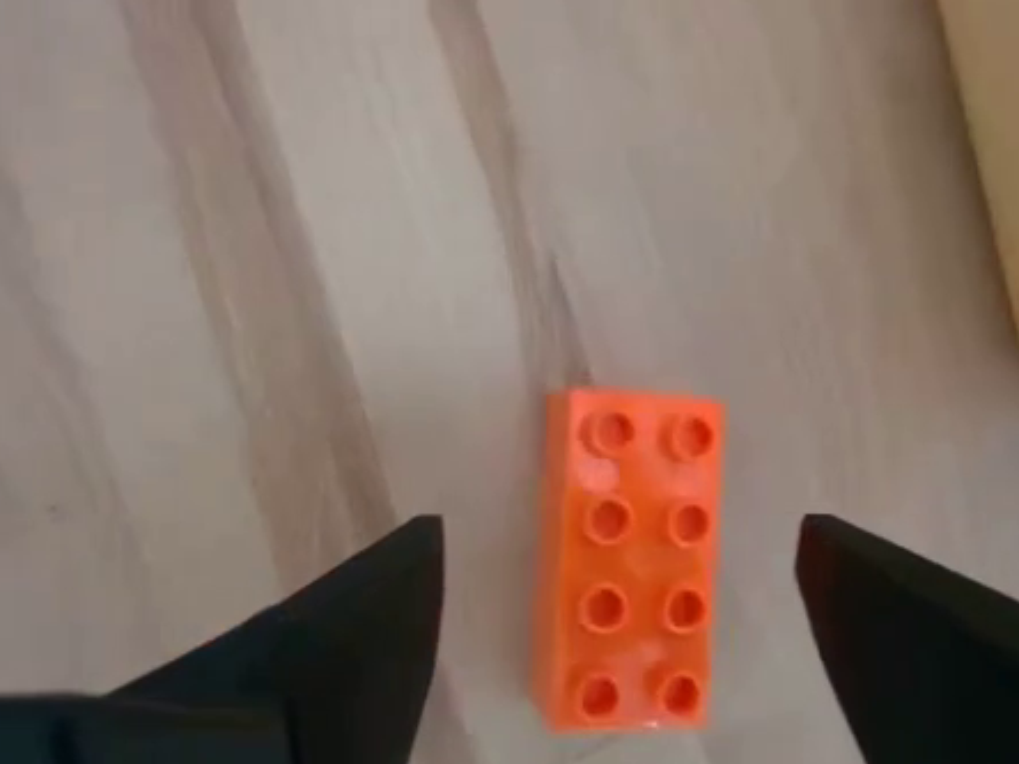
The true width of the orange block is 1.3 in.
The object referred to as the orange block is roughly 2.4 in long.
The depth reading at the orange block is 5.4 in.
